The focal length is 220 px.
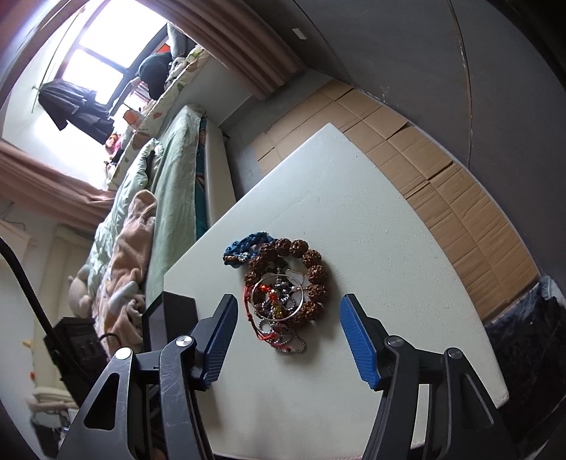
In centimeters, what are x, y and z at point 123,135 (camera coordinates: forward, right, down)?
(162.9, -173.5, -115.2)

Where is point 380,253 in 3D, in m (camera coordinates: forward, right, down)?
(0.178, 0.082, 0.008)

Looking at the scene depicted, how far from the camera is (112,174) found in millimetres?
1532

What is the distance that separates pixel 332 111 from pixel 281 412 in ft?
3.818

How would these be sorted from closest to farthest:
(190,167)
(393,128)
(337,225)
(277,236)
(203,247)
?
(337,225) < (277,236) < (203,247) < (393,128) < (190,167)

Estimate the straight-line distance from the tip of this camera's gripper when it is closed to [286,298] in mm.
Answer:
84

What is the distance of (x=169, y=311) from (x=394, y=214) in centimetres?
31.0

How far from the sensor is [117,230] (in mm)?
810

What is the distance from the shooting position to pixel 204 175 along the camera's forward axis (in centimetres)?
90.8

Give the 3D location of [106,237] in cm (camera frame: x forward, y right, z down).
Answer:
(94.8, -104.4, -3.6)

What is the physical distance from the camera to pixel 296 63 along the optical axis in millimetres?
1210

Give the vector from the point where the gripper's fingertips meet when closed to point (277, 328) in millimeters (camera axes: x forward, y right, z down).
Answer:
(62, -9, 42)

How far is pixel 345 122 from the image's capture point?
86.8 cm

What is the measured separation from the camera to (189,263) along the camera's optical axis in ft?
1.223

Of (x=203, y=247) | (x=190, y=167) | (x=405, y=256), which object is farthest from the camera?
(x=190, y=167)

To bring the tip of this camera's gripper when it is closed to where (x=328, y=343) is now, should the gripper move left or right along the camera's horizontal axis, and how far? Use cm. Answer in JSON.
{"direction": "right", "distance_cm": 3.7}

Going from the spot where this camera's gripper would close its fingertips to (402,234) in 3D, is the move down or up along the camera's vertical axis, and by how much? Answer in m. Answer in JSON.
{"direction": "up", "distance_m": 0.045}

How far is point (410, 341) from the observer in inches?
5.40

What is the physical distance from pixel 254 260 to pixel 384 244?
132 millimetres

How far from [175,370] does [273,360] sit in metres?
0.170

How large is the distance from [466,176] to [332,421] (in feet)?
2.381

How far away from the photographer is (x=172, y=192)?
25.19 inches

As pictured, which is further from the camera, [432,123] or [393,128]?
[393,128]

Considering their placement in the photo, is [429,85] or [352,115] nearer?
[429,85]

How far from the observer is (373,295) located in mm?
171

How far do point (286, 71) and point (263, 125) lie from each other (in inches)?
19.64

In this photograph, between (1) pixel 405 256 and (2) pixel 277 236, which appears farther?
(2) pixel 277 236
